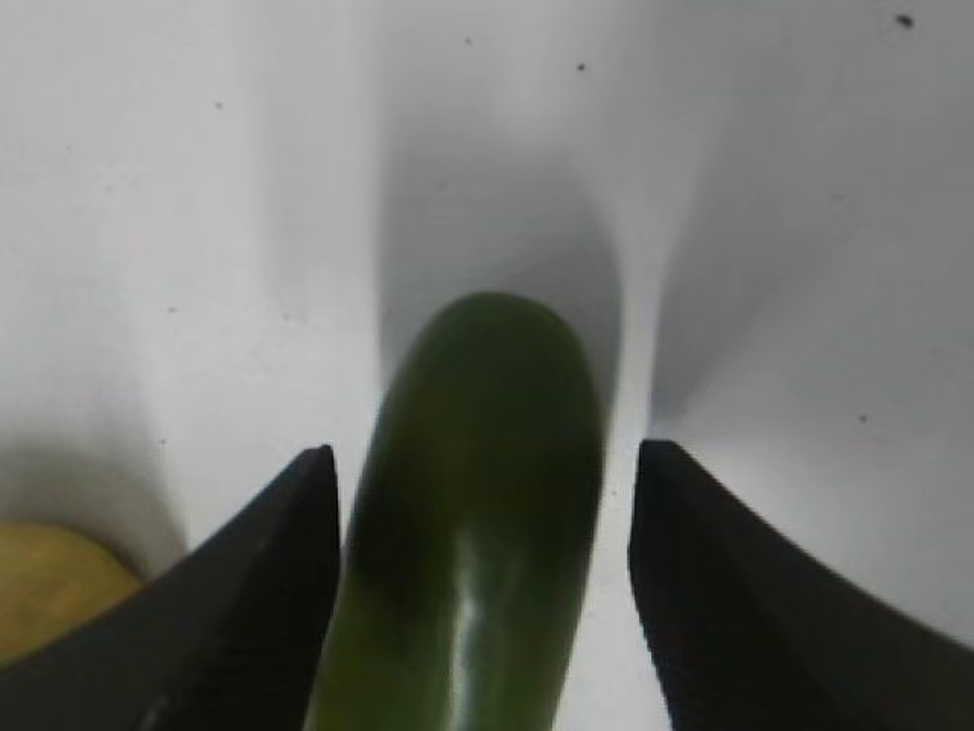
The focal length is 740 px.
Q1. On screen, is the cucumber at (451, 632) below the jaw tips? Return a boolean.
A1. true

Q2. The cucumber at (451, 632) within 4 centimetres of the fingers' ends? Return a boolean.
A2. true

